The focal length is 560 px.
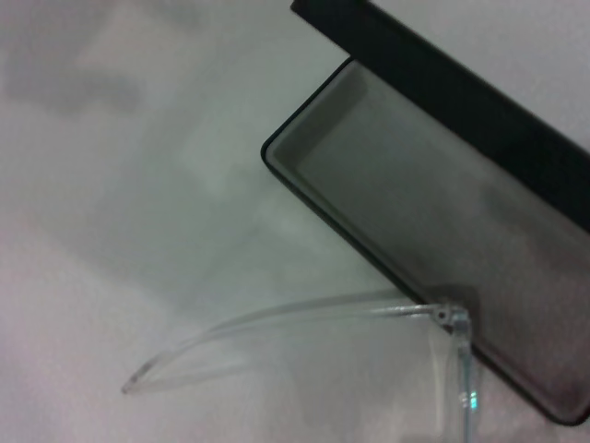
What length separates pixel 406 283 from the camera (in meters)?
0.221

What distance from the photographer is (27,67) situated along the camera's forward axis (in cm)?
28.8

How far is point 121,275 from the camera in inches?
9.70

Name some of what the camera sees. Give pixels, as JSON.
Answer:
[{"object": "glasses", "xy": [305, 323]}]

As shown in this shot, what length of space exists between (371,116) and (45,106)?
0.530 ft

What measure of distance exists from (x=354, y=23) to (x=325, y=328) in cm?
13.8

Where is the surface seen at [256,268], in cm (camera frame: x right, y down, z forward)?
(-1.9, 1.9, 23.6)

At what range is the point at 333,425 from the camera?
0.697 ft

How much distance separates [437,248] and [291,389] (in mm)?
80

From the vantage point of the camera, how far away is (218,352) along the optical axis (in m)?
0.229

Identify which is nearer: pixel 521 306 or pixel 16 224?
pixel 521 306

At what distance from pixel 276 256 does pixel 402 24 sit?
119 millimetres

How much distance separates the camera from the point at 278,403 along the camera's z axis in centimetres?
21.9

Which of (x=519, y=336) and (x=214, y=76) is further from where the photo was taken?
(x=214, y=76)

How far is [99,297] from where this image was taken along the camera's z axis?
24.5cm

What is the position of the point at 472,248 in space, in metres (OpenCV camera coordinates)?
(0.067, 0.010, 0.218)

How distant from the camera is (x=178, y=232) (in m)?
0.247
